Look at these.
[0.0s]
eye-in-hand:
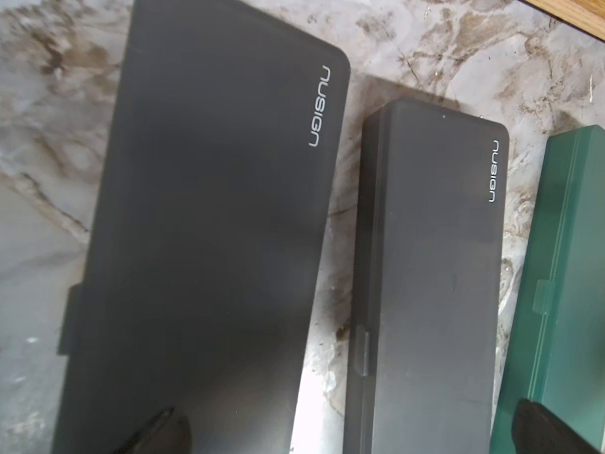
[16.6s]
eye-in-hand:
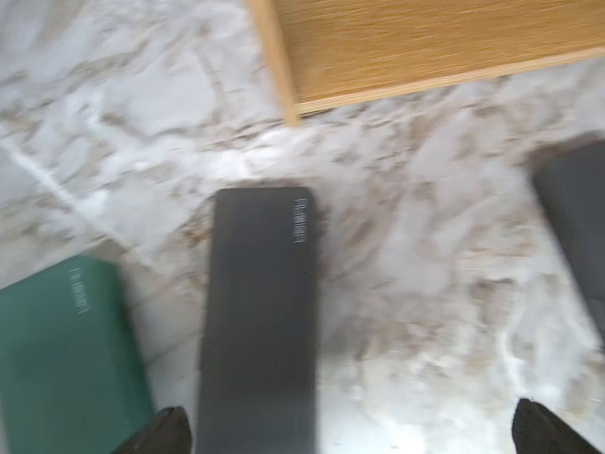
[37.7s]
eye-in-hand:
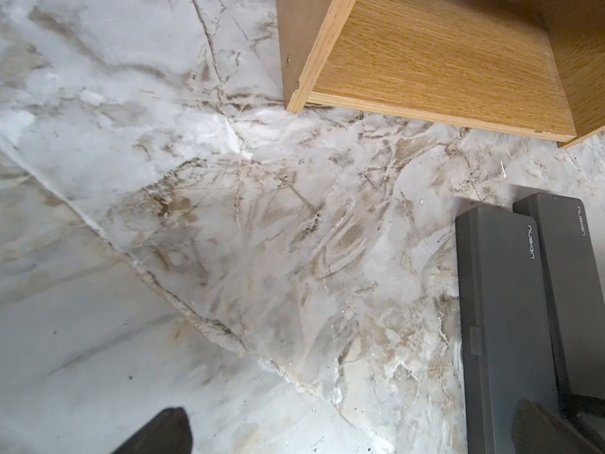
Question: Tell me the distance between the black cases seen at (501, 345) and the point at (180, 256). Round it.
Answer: 22 cm

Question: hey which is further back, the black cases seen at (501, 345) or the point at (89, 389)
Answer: The black cases seen at (501, 345)

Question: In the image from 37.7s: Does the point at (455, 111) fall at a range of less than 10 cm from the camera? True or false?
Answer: False

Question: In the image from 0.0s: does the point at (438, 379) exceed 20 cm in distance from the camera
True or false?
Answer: False

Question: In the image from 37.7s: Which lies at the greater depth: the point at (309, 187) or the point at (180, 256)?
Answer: The point at (309, 187)

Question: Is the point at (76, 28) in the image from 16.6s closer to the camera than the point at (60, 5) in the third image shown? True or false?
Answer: False

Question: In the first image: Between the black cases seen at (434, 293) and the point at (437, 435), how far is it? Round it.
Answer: 6 cm

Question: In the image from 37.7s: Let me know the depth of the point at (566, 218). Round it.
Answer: 28 cm

